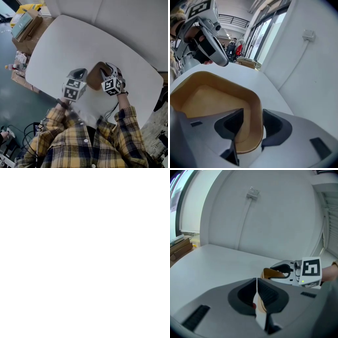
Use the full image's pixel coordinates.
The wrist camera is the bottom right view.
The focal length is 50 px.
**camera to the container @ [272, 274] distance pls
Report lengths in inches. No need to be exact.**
Close to 8 inches.

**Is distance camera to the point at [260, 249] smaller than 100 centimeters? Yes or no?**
Yes

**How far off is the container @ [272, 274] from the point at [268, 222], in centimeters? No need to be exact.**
Roughly 44 centimeters in a straight line.

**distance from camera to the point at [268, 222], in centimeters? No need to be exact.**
Roughly 40 centimeters.

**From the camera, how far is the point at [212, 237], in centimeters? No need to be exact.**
Close to 37 centimeters.

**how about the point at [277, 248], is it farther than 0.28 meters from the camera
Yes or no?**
Yes

